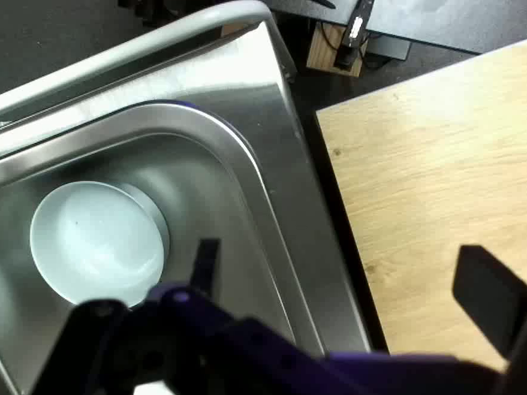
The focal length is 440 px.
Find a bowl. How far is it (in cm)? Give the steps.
Position in the image: (96, 243)
Opposite edges: (29, 241), (166, 245)
Size in pixels = √((166 - 29)² + (245 - 241)²) = 137 px
Physical size ≈ 17.3 cm
Depth = focal length · physical size / size in pixels = 440 · 17.3 / 137 = 55.6 cm
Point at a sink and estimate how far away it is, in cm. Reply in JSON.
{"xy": [204, 180], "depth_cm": 57.8}
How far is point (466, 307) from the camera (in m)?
0.153
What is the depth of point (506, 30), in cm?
43.7
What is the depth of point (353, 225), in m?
0.424
